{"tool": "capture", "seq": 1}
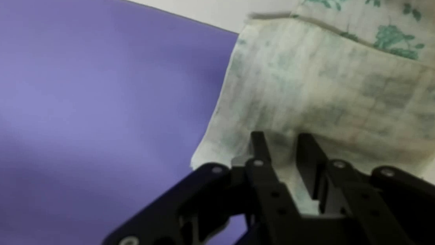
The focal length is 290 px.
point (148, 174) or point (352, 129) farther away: point (148, 174)
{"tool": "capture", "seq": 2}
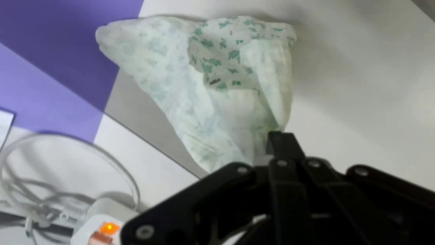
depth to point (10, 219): 44.1 cm
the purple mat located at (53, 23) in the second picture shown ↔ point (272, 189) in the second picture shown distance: 35.0 cm
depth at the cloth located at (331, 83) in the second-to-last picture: 16.0 cm
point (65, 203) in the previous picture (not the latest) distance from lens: 20.5 cm
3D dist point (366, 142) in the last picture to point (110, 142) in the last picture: 43.1 cm
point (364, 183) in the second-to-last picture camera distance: 10.5 cm
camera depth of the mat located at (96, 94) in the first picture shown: 17.7 cm
